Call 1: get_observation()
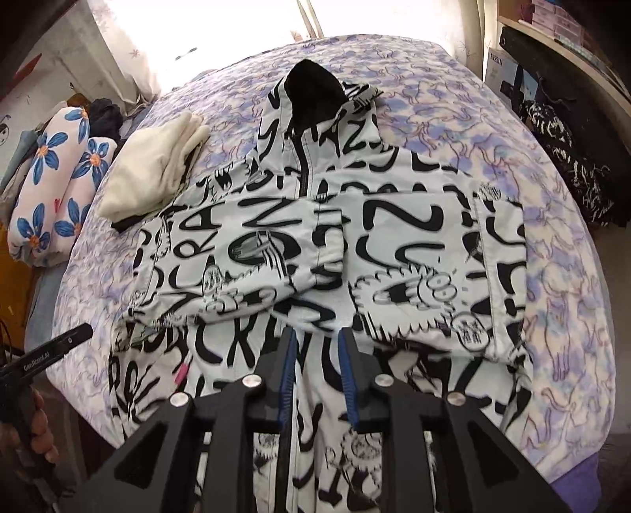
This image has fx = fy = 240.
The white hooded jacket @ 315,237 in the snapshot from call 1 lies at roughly 30.2 centimeters from the camera.
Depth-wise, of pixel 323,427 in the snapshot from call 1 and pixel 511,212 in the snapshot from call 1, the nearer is pixel 323,427 in the snapshot from call 1.
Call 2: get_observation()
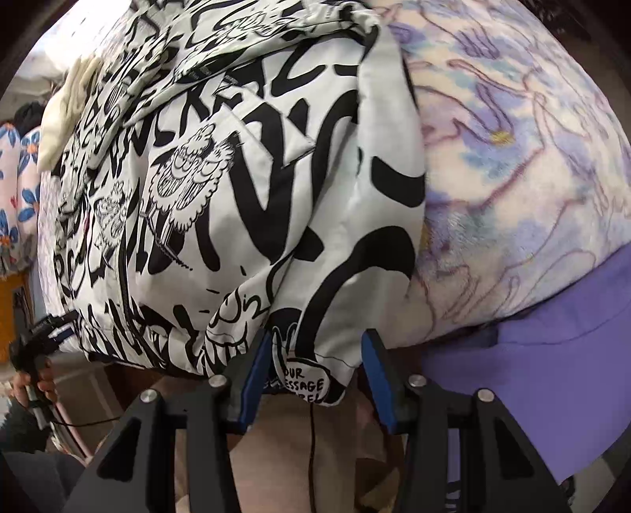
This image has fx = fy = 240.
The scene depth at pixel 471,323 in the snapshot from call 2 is 12.6 centimeters.
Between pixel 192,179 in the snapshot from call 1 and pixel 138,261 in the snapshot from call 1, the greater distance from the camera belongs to pixel 192,179 in the snapshot from call 1.
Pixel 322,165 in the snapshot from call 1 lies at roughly 37.9 centimeters from the camera.
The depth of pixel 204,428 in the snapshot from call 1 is 6.0 centimeters.
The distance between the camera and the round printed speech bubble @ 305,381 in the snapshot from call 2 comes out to 13.2 centimeters.
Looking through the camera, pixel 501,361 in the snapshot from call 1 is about 19.1 centimeters away.
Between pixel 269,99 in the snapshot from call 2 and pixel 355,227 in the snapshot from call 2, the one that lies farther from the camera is pixel 269,99 in the snapshot from call 2.
